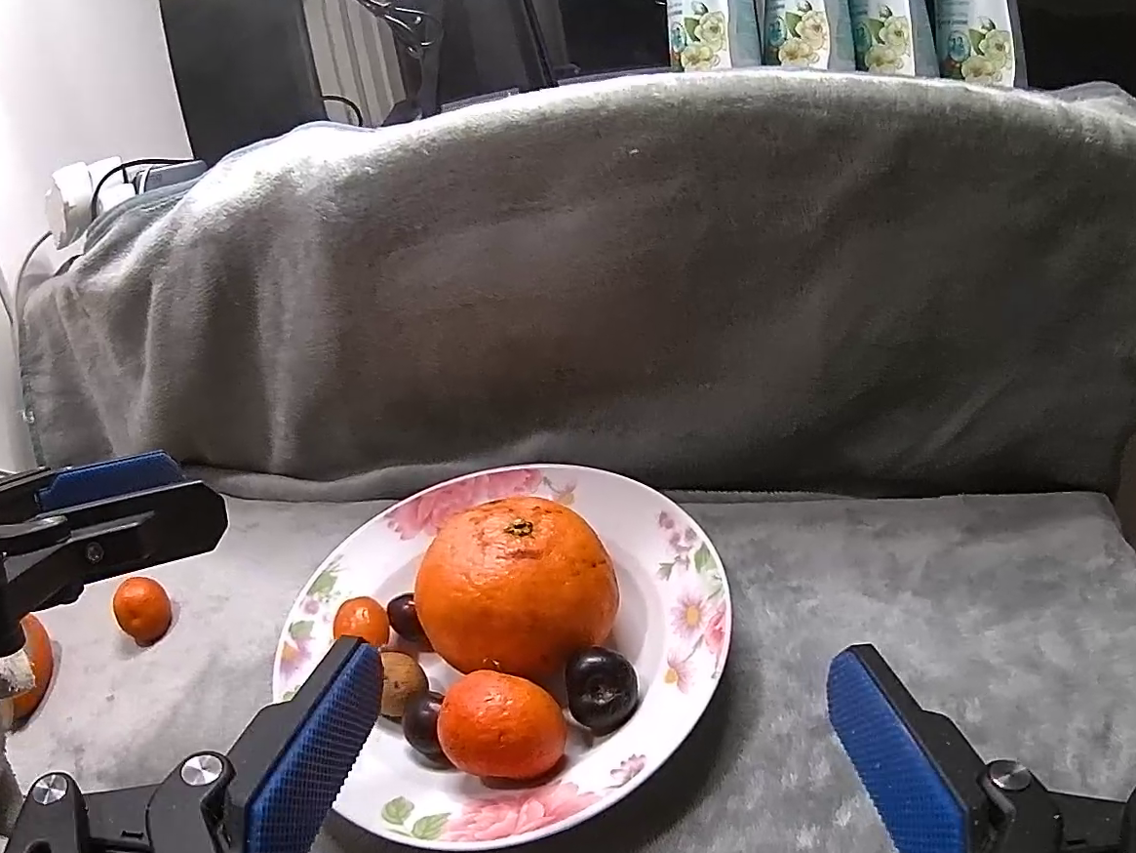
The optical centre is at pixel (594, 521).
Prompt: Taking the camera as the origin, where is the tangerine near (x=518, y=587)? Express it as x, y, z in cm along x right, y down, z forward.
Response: -2.7, 3.4, 19.0

